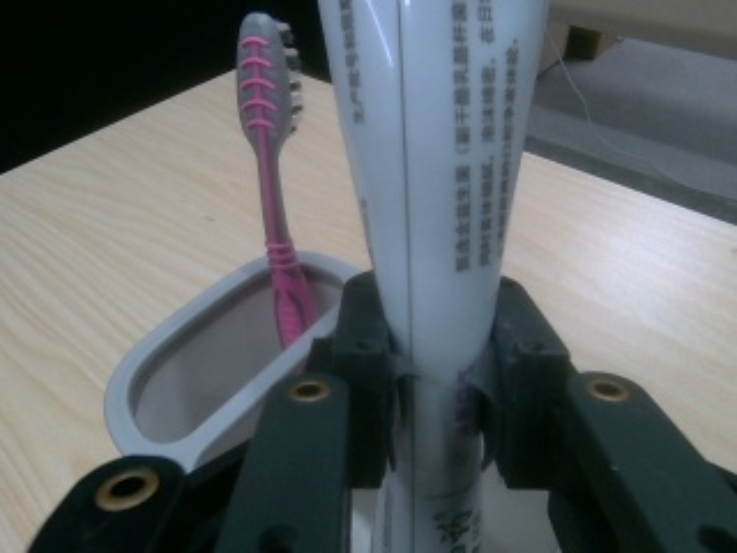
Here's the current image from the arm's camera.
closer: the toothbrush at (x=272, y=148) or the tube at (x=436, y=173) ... tube
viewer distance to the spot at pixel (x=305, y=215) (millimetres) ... 350
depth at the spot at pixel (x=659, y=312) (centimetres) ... 27.6
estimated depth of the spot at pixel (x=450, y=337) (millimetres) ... 79
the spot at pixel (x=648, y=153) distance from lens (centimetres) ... 147.2
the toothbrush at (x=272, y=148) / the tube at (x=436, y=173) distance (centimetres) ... 6.7
